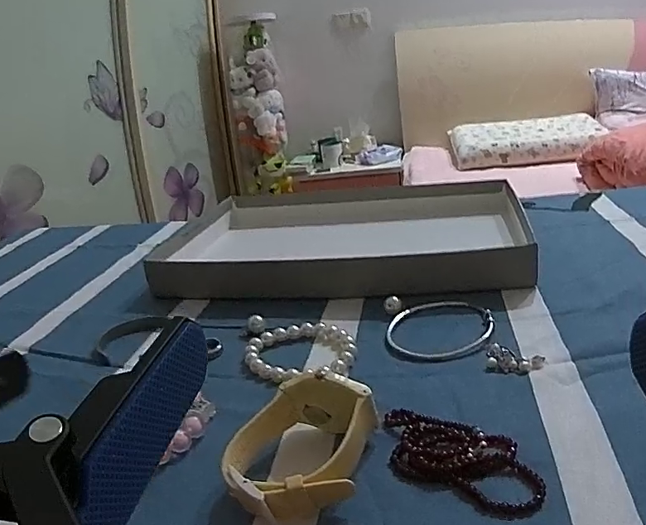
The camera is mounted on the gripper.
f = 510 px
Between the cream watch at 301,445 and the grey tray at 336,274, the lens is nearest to the cream watch.
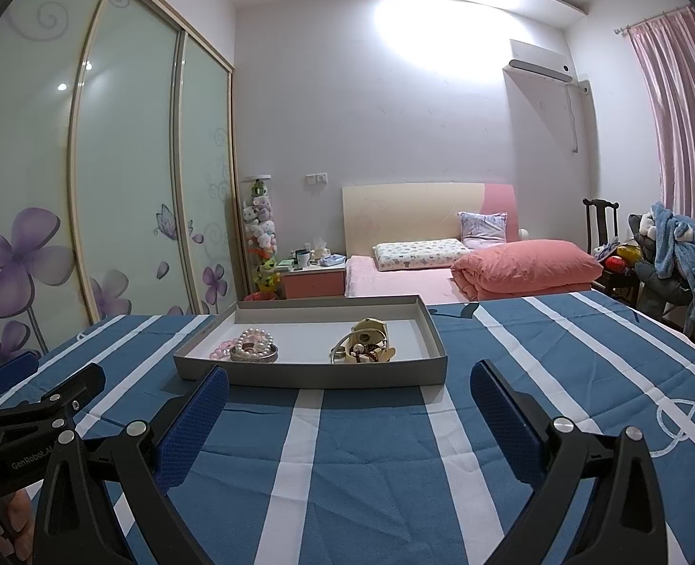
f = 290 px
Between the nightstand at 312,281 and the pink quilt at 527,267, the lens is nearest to the pink quilt.
